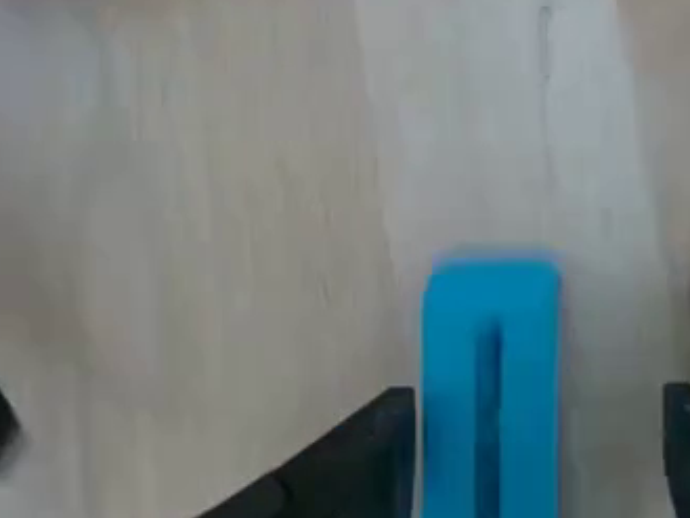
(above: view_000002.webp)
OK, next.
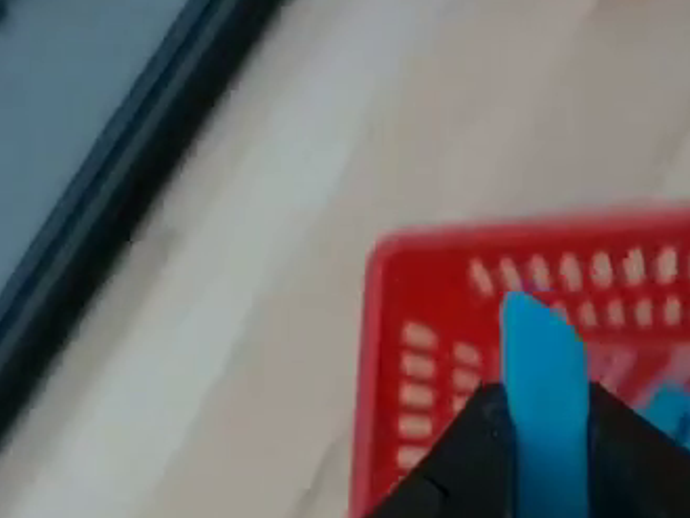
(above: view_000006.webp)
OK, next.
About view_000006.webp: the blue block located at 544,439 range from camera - 3.4 inches.
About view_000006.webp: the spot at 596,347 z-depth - 7.0 inches.
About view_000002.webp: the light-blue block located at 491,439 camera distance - 4.3 inches.
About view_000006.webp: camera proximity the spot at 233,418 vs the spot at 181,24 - The spot at 233,418.
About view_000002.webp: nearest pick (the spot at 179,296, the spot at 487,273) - The spot at 487,273.
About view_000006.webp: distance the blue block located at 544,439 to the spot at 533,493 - 0.3 inches.
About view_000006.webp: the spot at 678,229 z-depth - 5.1 inches.
